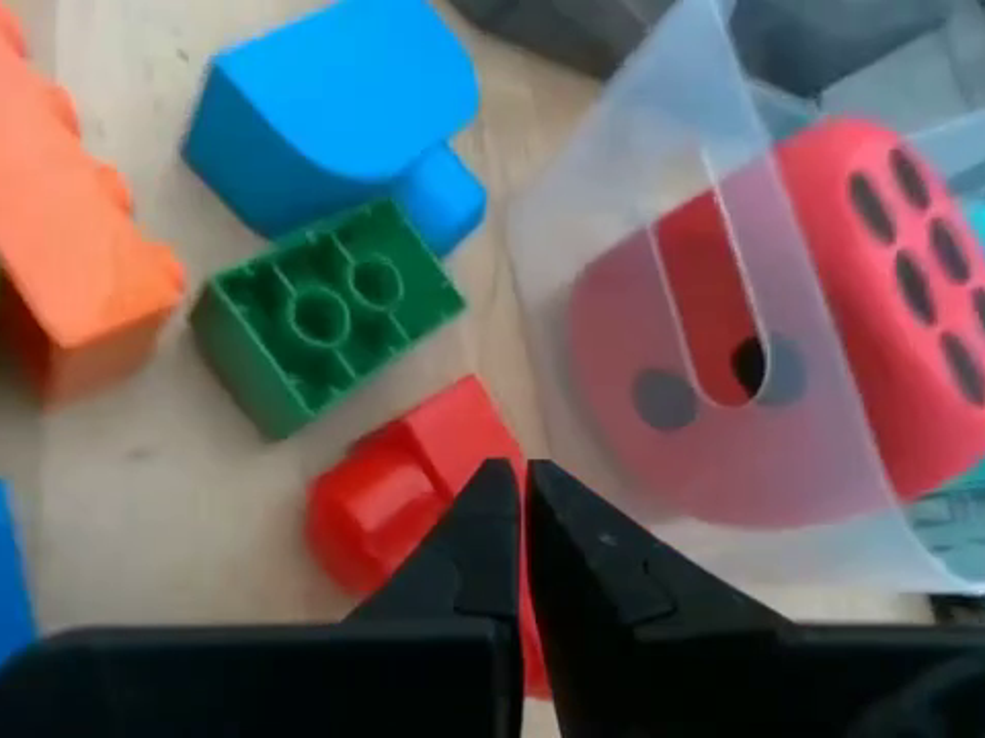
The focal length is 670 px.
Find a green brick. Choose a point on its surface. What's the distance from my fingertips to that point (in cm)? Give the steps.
Where the fingertips would meet: at (520, 484), depth ≈ 10.9 cm
Green brick: at (314, 314), depth ≈ 12.8 cm
Forward = object depth - fingertip depth = 12.8 - 10.9 = 1.9 cm
Right of the fingertips ≈ -3.7 cm
Down from the fingertips ≈ -2.9 cm
Total distance = √(forward² + right² + down²) = √(1.9² + (-3.7)² + (-2.9)²) = 5.1 cm
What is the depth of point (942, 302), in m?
0.141
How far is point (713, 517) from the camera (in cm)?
14.3
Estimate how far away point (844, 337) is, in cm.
12.9
